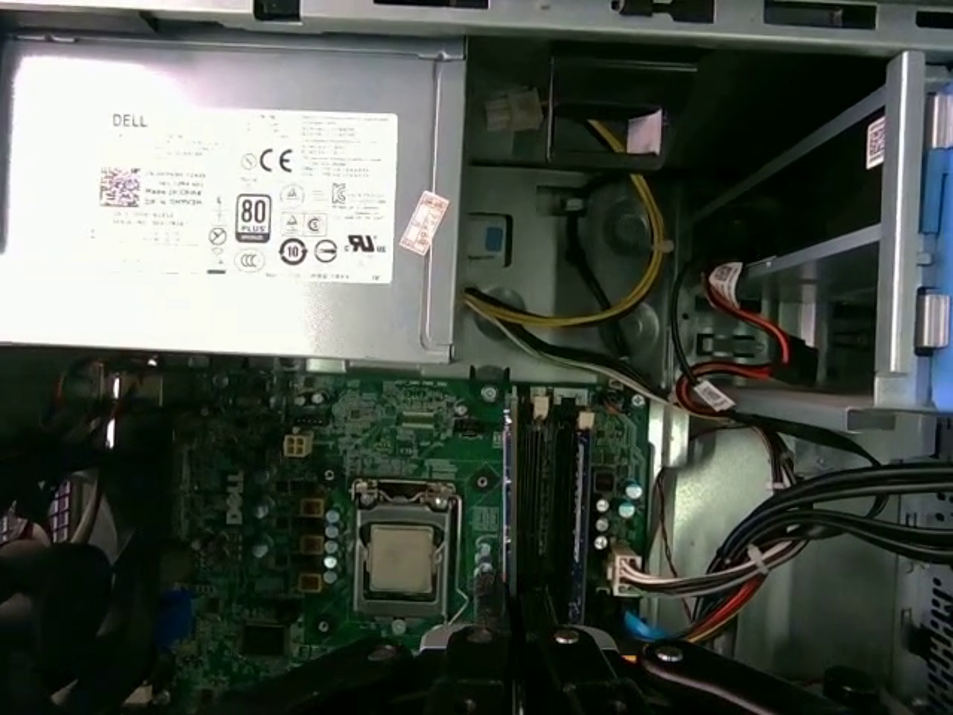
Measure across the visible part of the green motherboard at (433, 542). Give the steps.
Actual span ≈ 22.6 cm
Endpoints: (179, 541), (640, 544)
Span in the image = √((640 − 179)² + (544 − 541)²) = 461 px
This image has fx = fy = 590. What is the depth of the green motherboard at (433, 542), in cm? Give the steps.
Depth = focal length × actual span ÷ span in the image = 590 × 22.6 ÷ 461 = 28.9 cm
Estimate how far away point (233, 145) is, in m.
0.146
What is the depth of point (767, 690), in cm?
9.2
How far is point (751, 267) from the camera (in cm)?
22.8
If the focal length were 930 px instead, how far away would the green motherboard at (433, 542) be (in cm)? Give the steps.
Depth = focal length × actual span ÷ span in the image = 930 × 22.6 ÷ 461 = 45.6 cm
